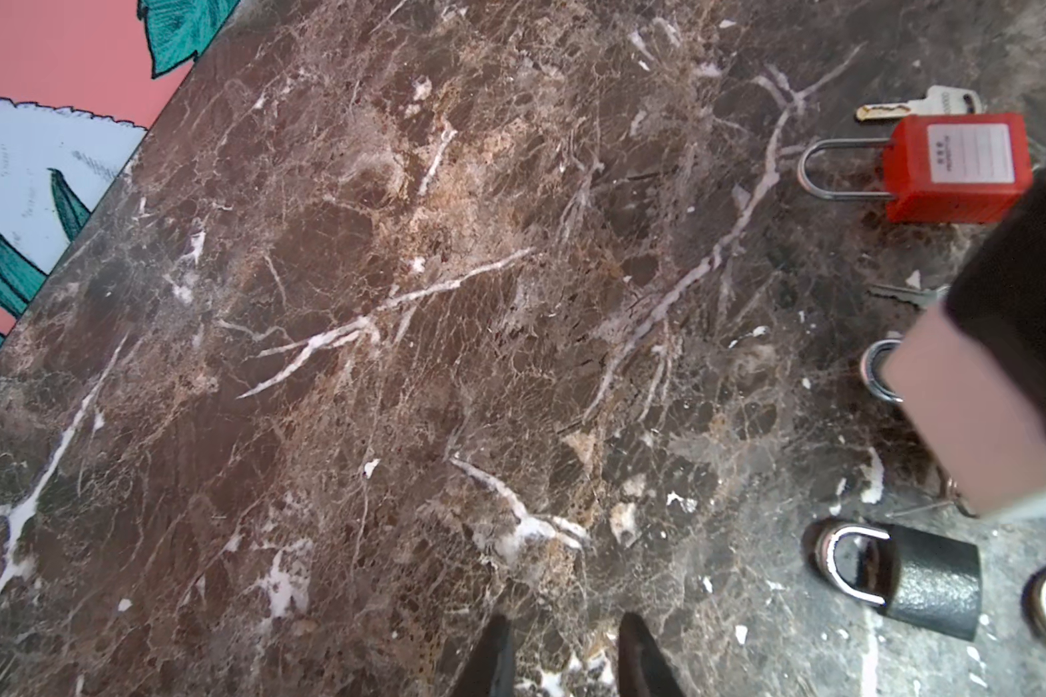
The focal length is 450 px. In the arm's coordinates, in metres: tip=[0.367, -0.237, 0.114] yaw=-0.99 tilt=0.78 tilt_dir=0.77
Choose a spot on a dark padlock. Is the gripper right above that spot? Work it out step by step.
Dark padlock: pixel (923, 569)
Spot straight below the gripper: (599, 586)
Offset right in the picture ≈ 0.118 m
Offset up in the picture ≈ 0.007 m
Picture right, in the arm's axes = (cos(yaw), sin(yaw)) = (cos(-0.99), sin(-0.99)) = (0.549, -0.836)
Picture up, in the arm's axes = (-sin(yaw), cos(yaw)) = (0.836, 0.549)
Move = offset right × picture right + offset up × picture up = 0.118 × (0.549, -0.836) + 0.007 × (0.836, 0.549) = (0.071, -0.095) m
Goal = tip + move = (0.367, -0.237) + (0.071, -0.095) = (0.438, -0.332) m
Distance to move = √(0.071² + (-0.095)²) = 0.119 m
Lined up (within 0.02 m)? 0.119 ≥ 0.02, so no
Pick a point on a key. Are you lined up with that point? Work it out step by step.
Key: pixel (945, 100)
Spot straight below the gripper: (599, 586)
Offset right in the picture ≈ 0.174 m
Offset up in the picture ≈ 0.204 m
Picture right, in the arm's axes = (cos(yaw), sin(yaw)) = (cos(-0.99), sin(-0.99)) = (0.549, -0.836)
Picture up, in the arm's axes = (-sin(yaw), cos(yaw)) = (0.836, 0.549)
Move = offset right × picture right + offset up × picture up = 0.174 × (0.549, -0.836) + 0.204 × (0.836, 0.549) = (0.266, -0.033) m
Goal = tip + move = (0.367, -0.237) + (0.266, -0.033) = (0.633, -0.270) m
Distance to move = √(0.266² + (-0.033)²) = 0.268 m
Lined up (within 0.02 m)? 0.268 ≥ 0.02, so no
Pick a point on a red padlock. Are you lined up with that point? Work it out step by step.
Red padlock: pixel (955, 161)
Spot straight below the gripper: (599, 586)
Offset right in the picture ≈ 0.157 m
Offset up in the picture ≈ 0.159 m
Picture right, in the arm's axes = (cos(yaw), sin(yaw)) = (cos(-0.99), sin(-0.99)) = (0.549, -0.836)
Picture up, in the arm's axes = (-sin(yaw), cos(yaw)) = (0.836, 0.549)
Move = offset right × picture right + offset up × picture up = 0.157 × (0.549, -0.836) + 0.159 × (0.836, 0.549) = (0.219, -0.044) m
Goal = tip + move = (0.367, -0.237) + (0.219, -0.044) = (0.586, -0.281) m
Distance to move = √(0.219² + (-0.044)²) = 0.223 m
Lined up (within 0.02 m)? 0.223 ≥ 0.02, so no
